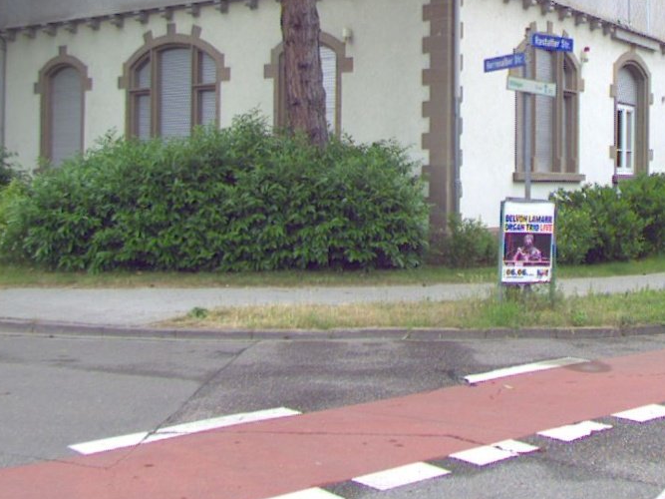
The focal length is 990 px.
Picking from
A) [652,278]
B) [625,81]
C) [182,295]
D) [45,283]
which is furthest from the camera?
[625,81]

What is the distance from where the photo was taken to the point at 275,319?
10.2m

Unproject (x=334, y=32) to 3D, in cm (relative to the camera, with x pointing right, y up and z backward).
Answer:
(5, 372, -1744)

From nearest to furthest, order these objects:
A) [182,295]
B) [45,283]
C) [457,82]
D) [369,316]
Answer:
1. [369,316]
2. [182,295]
3. [45,283]
4. [457,82]

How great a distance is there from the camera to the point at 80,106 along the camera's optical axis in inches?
863

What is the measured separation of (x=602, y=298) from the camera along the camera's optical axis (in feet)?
38.2

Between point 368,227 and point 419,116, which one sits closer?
point 368,227

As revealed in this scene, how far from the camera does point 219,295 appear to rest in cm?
1212

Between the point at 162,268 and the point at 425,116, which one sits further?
the point at 425,116

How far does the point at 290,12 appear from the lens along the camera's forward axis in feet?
47.1

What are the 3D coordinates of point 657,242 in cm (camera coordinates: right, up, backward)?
(585, 13, -1759)

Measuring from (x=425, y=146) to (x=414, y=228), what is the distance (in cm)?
276

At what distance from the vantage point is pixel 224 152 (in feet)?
45.0

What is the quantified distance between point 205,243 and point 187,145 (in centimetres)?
131

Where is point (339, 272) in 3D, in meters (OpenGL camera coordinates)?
(0.10, -0.31, -13.72)

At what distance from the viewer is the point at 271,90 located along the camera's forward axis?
727 inches

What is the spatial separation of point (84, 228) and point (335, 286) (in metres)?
3.62

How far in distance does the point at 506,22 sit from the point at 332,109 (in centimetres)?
350

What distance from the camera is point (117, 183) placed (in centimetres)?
1372

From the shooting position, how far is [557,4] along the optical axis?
19034 mm

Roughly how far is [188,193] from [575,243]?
6.14 metres

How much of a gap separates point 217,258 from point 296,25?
11.5 feet

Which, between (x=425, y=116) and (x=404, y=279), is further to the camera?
(x=425, y=116)
